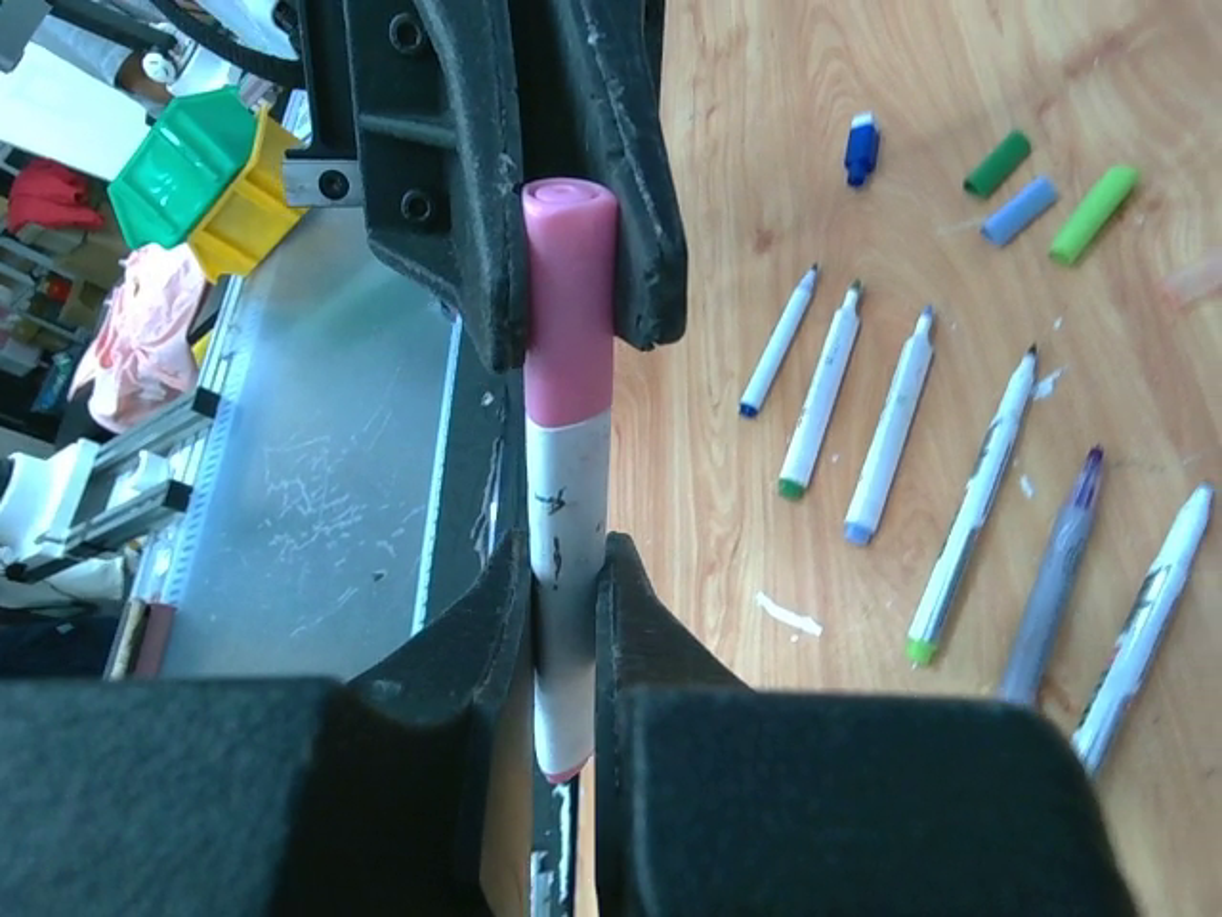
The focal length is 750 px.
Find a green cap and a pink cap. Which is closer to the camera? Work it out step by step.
Green cap: at (1110, 191), depth ≈ 29.4 cm
Pink cap: at (569, 211), depth ≈ 8.5 cm
Compare the depths: 8.5 < 29.4
Answer: pink cap
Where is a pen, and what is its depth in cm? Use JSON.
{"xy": [1075, 520], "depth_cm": 25.7}
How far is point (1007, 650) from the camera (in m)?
0.263
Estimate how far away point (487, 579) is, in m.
0.114
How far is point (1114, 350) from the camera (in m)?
0.280
